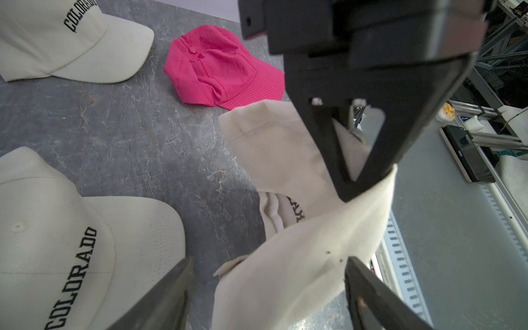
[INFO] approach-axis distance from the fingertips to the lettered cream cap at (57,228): 5.9 cm.
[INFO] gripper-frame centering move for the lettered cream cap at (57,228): Left: 18.4 cm, then down: 3.4 cm.
